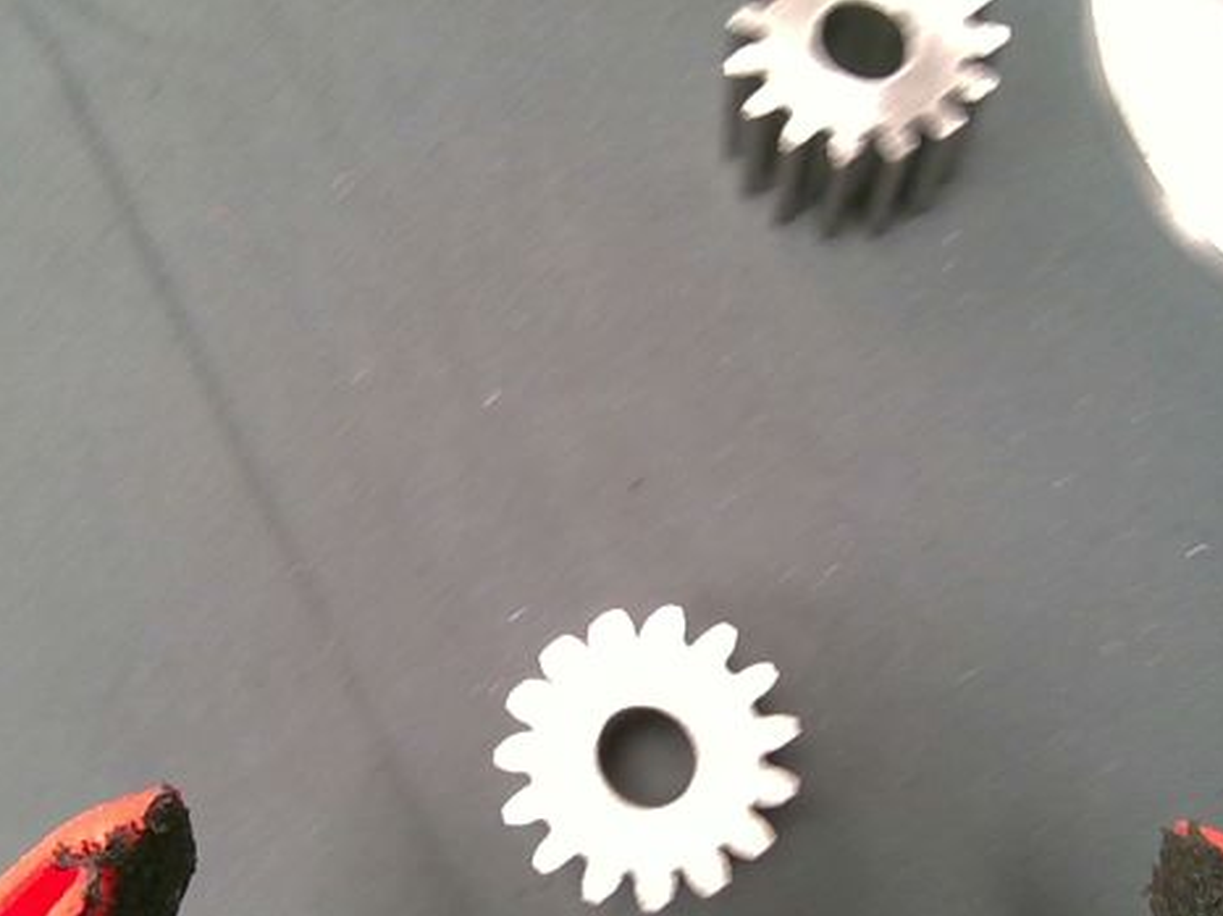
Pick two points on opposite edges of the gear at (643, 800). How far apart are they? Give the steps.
Actual span: about 4.0 cm
Edges: (639, 903), (652, 615)
Apparent span = sqrt((652 - 639)^2 + (903 - 615)^2) = 288 px
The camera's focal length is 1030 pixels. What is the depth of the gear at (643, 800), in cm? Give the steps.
Distance from the camera = focal length * actual span / apparent span = 1030 * 4.0 / 288 = 14.3 cm
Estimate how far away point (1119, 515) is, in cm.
16.7
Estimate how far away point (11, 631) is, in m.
0.180
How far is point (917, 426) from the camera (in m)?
0.172
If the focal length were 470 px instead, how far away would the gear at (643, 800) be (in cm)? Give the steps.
Distance from the camera = focal length * actual span / apparent span = 470 * 4.0 / 288 = 6.5 cm
